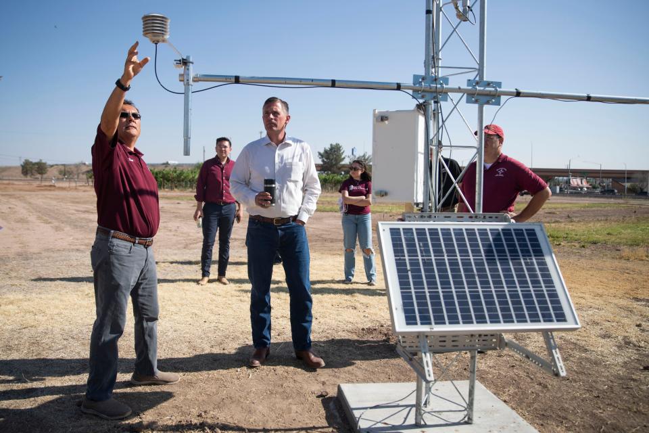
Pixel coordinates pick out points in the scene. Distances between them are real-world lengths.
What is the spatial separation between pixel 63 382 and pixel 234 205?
4.28m

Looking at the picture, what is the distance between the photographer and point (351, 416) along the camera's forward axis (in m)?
3.43

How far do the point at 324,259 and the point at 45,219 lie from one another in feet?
44.3

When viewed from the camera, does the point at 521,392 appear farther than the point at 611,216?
No

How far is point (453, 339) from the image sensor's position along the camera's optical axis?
314 centimetres

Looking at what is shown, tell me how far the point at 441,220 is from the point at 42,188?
53707 mm

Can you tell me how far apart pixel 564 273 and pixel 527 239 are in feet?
22.9

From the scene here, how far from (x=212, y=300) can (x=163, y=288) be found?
1.04 metres

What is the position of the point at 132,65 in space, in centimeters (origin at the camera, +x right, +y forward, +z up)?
(-125, 316, 98)

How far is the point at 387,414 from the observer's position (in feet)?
11.2

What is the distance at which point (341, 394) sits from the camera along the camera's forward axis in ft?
12.5

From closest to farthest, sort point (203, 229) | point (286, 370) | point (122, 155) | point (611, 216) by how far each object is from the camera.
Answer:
1. point (122, 155)
2. point (286, 370)
3. point (203, 229)
4. point (611, 216)

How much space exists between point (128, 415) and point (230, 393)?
781mm

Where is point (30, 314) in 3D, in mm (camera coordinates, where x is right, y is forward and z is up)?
(-3517, 5801, -1167)

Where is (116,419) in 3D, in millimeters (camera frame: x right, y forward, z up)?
(-1427, 3334, -1395)

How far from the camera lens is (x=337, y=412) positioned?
3625mm

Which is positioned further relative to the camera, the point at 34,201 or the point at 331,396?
the point at 34,201

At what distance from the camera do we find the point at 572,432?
338 cm

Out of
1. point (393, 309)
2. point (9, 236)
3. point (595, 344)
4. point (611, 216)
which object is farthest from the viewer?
point (611, 216)

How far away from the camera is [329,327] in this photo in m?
5.76

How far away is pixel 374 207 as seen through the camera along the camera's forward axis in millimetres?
31594

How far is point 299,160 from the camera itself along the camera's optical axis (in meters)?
4.56

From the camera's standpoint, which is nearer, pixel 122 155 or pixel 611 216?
pixel 122 155
